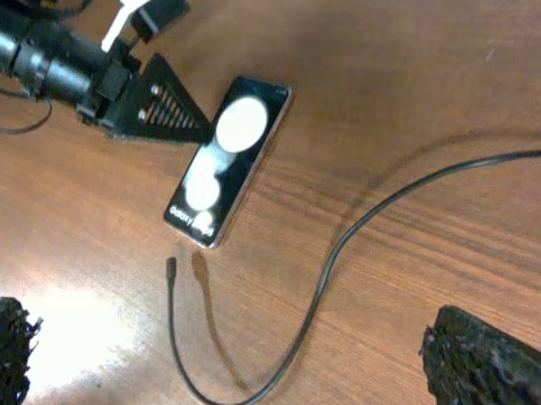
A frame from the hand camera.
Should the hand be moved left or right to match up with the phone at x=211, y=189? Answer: Left, no doubt.
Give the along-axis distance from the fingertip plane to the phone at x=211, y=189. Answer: 11.0 in in the pointing direction.
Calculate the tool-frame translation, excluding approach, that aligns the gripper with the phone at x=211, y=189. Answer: You'd move 0.8 in left and 4.3 in down.
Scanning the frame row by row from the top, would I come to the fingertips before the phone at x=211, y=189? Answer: No.
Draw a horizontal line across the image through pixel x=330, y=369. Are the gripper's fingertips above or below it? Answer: In the image, the gripper's fingertips are above pixel x=330, y=369.
